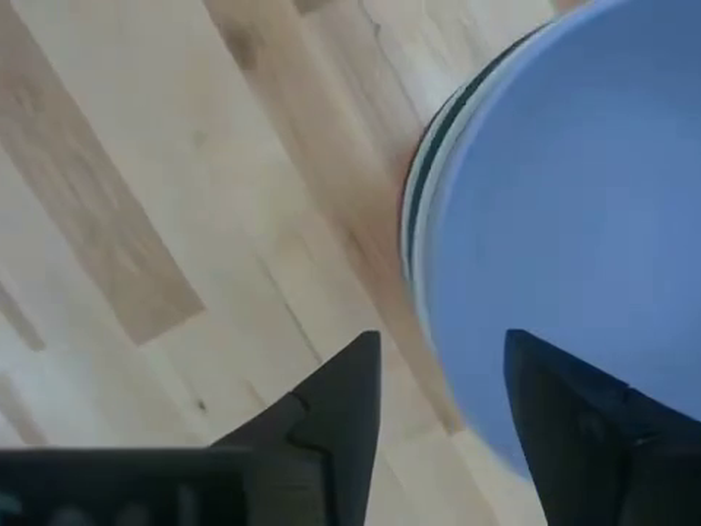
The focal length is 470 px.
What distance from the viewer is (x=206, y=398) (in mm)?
294

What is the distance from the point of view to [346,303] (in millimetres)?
286

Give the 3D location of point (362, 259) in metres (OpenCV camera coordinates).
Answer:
(0.008, -0.002, 0.283)

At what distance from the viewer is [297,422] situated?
0.064m

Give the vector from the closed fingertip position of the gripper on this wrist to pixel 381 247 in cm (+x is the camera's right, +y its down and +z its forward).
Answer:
(-0.2, -2.8, 17.5)

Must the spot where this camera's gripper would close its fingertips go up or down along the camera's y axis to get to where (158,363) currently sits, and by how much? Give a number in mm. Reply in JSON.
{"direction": "down", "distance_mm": 40}

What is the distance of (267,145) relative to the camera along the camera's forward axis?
10.87 inches

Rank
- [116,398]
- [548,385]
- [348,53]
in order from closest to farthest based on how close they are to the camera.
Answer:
[548,385], [348,53], [116,398]

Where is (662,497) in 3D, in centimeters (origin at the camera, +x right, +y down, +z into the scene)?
(3.6, 2.7, 5.0)

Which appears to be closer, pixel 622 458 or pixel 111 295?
pixel 622 458

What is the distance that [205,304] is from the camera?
0.943ft

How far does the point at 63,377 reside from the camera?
0.293 metres

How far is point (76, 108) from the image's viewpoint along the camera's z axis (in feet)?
0.903

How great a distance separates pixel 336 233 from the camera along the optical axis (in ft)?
0.924

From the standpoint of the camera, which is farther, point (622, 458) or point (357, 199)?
point (357, 199)

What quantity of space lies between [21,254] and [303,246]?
0.158m

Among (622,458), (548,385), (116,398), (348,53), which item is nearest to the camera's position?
(622,458)

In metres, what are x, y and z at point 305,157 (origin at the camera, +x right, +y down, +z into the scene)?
(-0.025, -0.061, 0.277)

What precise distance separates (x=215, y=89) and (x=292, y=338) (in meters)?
0.149

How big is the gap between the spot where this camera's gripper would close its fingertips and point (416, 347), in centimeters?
18.6

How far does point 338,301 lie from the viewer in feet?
0.939

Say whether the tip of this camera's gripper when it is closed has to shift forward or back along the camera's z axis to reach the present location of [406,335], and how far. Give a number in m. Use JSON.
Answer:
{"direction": "forward", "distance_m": 0.181}

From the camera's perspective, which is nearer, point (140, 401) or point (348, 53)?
point (348, 53)

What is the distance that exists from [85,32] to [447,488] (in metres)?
0.342

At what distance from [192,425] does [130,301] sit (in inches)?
3.27

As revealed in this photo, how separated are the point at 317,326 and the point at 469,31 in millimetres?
194

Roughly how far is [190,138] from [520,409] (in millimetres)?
244
